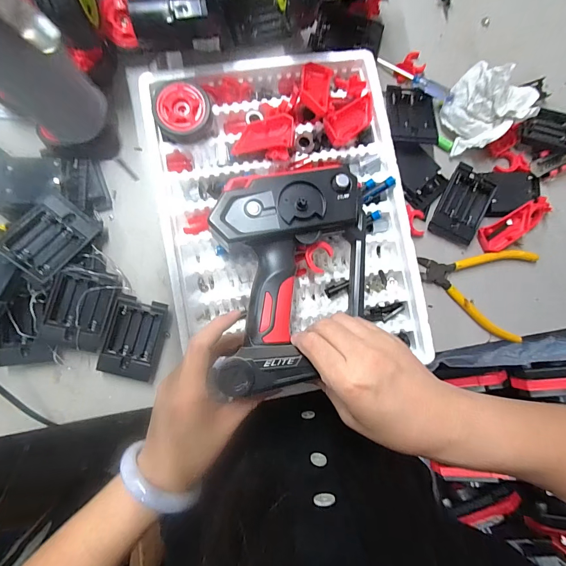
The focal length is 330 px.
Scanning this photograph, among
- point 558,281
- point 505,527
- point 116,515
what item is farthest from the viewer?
point 505,527

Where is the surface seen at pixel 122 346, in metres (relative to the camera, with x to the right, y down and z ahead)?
(-0.170, 0.068, 0.346)

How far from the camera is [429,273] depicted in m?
0.381

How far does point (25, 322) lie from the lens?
0.343 metres

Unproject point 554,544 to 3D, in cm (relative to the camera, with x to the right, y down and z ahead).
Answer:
(40.0, 38.6, 47.9)

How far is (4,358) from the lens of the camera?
1.081 feet

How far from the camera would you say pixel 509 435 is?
0.226m

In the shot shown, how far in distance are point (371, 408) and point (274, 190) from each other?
19.4cm

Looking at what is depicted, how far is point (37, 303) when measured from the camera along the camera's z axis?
33.5 cm

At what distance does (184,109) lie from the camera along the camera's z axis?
32.7 centimetres

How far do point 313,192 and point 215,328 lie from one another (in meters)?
0.147

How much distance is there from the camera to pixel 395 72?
39.7 cm

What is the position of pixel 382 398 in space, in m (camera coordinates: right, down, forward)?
(0.067, 0.078, 0.219)

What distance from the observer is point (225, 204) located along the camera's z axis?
0.933 feet

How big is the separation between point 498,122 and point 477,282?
18.5 centimetres

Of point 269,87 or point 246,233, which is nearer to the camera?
point 246,233

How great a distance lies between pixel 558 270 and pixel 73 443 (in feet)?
2.849

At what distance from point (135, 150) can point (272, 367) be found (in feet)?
0.948

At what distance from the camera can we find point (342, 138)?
348 millimetres

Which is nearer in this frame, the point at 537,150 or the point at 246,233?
the point at 246,233

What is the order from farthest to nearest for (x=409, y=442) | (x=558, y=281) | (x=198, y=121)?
(x=558, y=281)
(x=198, y=121)
(x=409, y=442)

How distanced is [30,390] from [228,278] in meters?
0.236

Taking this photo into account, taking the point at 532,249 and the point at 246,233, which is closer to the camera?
the point at 246,233
